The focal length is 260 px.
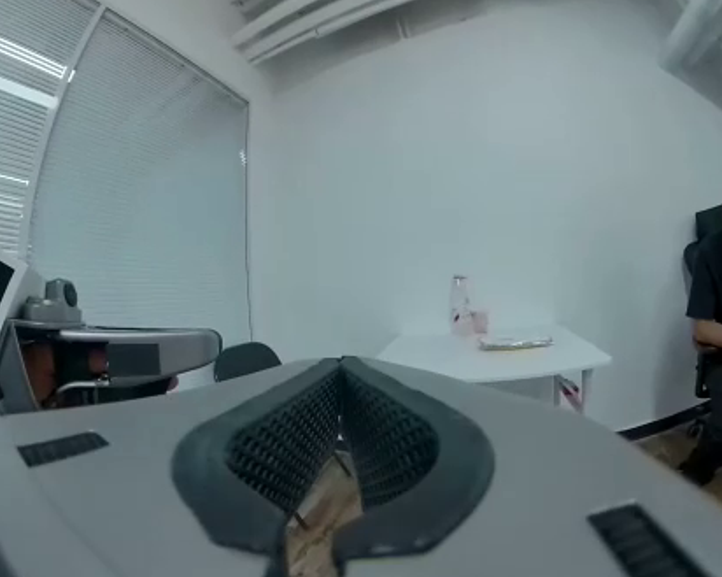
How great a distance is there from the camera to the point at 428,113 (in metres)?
1.317

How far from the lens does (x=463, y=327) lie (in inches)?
51.54

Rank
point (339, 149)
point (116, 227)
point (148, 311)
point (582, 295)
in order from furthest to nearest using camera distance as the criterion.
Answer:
1. point (339, 149)
2. point (582, 295)
3. point (148, 311)
4. point (116, 227)

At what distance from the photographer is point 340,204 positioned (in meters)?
1.544

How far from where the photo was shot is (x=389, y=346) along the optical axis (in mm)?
1296

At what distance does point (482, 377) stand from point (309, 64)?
2.284 m

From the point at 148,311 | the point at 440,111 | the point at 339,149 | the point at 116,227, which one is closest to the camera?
the point at 116,227

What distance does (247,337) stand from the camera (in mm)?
1491

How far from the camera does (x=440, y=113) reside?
129.4 centimetres

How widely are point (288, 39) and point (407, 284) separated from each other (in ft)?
5.967

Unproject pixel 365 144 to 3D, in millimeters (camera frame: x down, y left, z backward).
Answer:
(-878, -35, -1462)

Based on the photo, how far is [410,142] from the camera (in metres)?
1.371

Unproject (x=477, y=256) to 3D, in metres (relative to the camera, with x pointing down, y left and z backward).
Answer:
(-0.146, -0.603, -1.311)

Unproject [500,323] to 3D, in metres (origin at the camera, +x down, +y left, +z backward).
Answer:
(0.198, -0.705, -1.300)

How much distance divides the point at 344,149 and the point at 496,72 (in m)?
1.079

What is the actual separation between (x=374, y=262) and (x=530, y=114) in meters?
1.230

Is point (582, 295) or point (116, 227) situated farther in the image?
point (582, 295)

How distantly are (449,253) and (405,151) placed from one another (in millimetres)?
640

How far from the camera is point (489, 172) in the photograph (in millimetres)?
1247

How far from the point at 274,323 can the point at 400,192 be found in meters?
1.133

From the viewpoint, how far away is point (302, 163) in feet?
5.313

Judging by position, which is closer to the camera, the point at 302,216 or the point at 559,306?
the point at 559,306

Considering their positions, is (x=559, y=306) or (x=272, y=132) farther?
(x=272, y=132)
